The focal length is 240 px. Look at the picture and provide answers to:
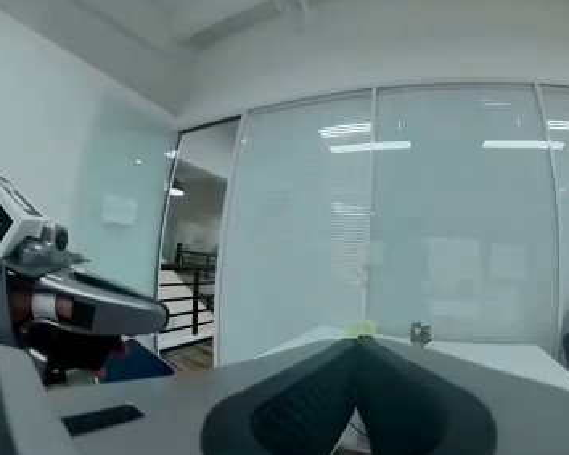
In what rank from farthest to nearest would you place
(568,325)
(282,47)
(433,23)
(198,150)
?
(198,150)
(282,47)
(433,23)
(568,325)

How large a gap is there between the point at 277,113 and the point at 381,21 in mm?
1092

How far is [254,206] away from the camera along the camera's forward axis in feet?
5.540

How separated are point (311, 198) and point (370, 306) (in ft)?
2.370

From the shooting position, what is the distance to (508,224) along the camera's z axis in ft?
2.912

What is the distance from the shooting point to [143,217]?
2146 millimetres

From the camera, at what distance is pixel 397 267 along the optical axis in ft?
3.828

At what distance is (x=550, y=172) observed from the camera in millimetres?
773

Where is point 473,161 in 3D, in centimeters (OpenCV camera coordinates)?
(99.9, -36.2, 101.6)

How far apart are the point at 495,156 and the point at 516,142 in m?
0.169

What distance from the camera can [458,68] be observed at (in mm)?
1081

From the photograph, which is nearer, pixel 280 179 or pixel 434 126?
pixel 434 126

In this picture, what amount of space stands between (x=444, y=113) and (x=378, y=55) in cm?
66.2

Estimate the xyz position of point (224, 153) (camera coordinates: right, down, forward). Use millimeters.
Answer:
(-523, -611, 2058)

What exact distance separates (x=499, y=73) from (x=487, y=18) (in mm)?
572

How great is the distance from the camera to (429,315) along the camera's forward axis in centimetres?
104.8

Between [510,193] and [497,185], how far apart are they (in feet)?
0.275

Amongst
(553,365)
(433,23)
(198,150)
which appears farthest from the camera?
(198,150)

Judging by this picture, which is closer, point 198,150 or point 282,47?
point 282,47

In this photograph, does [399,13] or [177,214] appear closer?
[399,13]

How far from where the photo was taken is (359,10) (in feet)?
4.963

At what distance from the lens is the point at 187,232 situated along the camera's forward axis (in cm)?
248.4

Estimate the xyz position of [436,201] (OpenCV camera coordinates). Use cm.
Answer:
(78.9, -13.4, 110.1)
